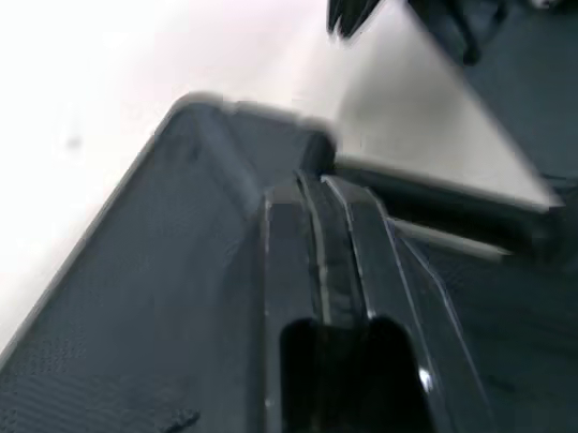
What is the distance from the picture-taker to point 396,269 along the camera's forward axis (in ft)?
0.20

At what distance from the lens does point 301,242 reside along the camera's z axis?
0.06 m

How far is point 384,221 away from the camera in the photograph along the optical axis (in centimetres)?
6.9

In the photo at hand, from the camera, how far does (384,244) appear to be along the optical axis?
6.5cm

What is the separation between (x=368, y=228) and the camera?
0.218 ft

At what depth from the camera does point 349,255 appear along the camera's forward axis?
63 millimetres

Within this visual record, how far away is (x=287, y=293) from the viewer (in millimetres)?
57

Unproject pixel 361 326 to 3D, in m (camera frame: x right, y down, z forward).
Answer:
(0.010, 0.015, 0.057)

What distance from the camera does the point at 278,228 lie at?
6.5cm

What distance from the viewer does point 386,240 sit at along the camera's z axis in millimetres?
65
